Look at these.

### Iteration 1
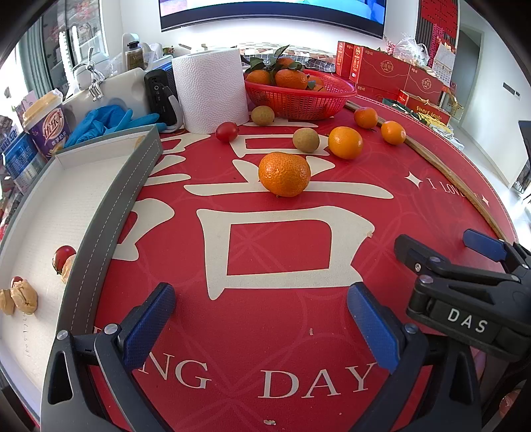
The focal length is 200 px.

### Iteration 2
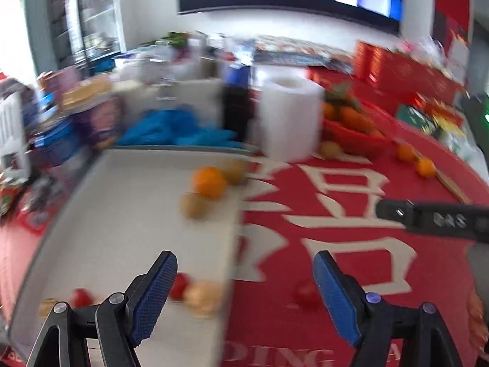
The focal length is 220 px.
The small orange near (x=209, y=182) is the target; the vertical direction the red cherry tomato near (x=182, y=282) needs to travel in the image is up.
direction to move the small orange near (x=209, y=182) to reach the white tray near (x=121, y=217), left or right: left
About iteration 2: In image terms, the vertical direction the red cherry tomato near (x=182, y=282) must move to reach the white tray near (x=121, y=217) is up.
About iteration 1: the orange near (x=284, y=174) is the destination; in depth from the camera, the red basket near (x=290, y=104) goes closer
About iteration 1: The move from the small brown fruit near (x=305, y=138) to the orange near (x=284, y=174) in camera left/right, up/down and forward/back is 1 inch left, 2 inches down and 2 inches back.
